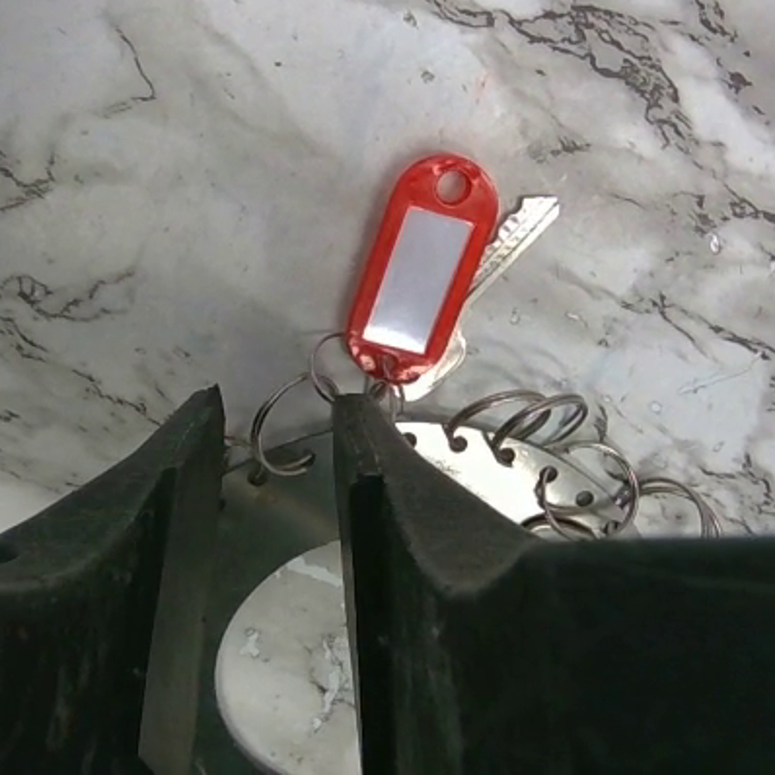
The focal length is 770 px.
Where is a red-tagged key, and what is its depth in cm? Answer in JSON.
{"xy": [441, 211], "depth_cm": 15.3}
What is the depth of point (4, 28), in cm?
14.2
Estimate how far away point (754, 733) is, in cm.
3.0
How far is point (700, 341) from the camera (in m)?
0.169
